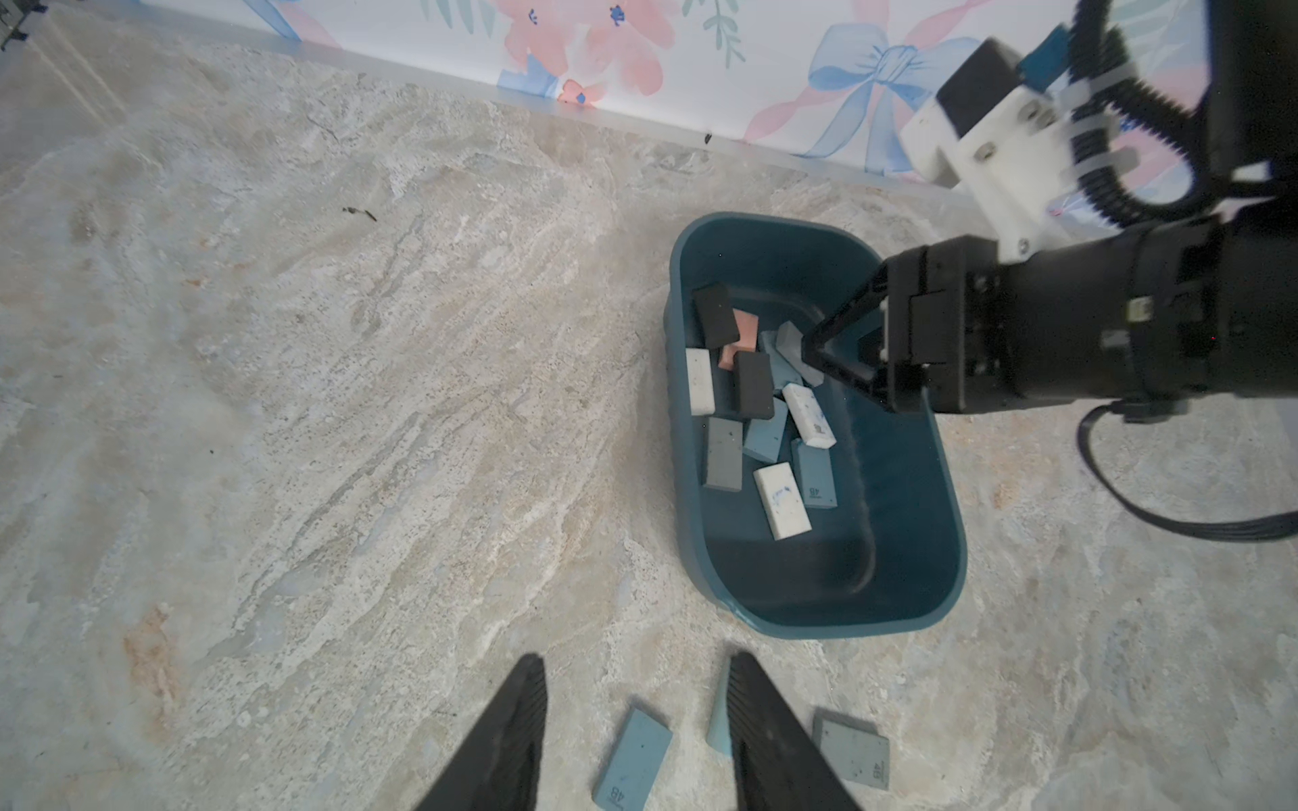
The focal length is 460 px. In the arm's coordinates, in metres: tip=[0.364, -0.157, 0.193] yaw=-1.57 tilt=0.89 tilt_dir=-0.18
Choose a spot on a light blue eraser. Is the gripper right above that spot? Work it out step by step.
Light blue eraser: pixel (632, 761)
Going straight down, the gripper lands at: (571, 638)
Error right in the picture ≈ 0.034 m
Error up in the picture ≈ -0.054 m
Picture right, in the arm's axes = (cos(yaw), sin(yaw)) = (cos(-1.57), sin(-1.57)) = (0.001, -1.000)
Picture up, in the arm's axes = (-sin(yaw), cos(yaw)) = (1.000, 0.001)
Move = error right × picture right + error up × picture up = 0.034 × (0.001, -1.000) + (-0.054) × (1.000, 0.001) = (-0.054, -0.034) m
Target = tip + move = (0.364, -0.157) + (-0.054, -0.034) = (0.310, -0.191) m
Distance to move = √((-0.054)² + (-0.034)²) = 0.064 m
Lined up (within 0.02 m)? 0.064 ≥ 0.02, so no
